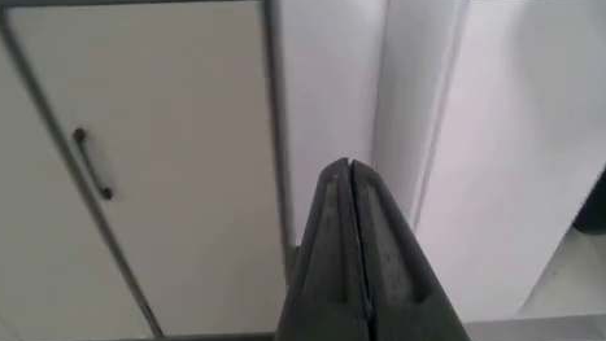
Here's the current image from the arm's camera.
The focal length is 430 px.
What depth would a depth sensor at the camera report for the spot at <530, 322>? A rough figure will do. 92 centimeters
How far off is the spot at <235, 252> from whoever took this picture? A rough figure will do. 65 centimeters
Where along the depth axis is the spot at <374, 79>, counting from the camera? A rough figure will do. 79 centimeters
